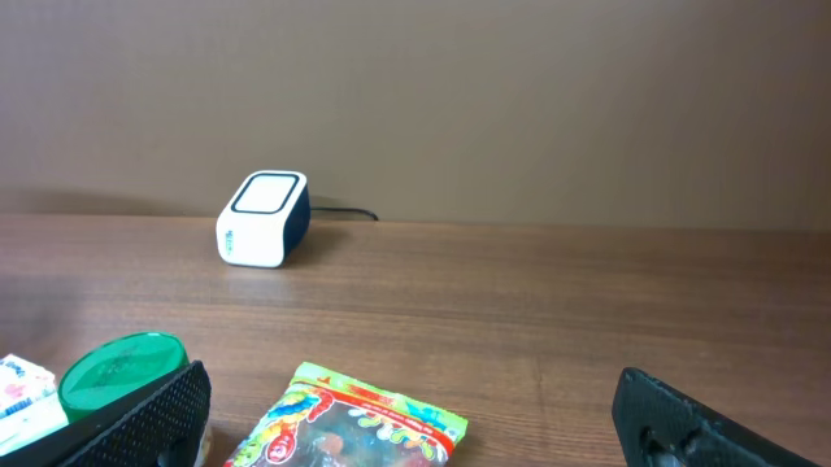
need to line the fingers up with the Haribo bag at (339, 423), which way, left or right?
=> Left, I think.
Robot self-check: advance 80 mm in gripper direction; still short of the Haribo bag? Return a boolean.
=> true
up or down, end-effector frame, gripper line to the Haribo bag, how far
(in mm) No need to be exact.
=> Go 148 mm down.
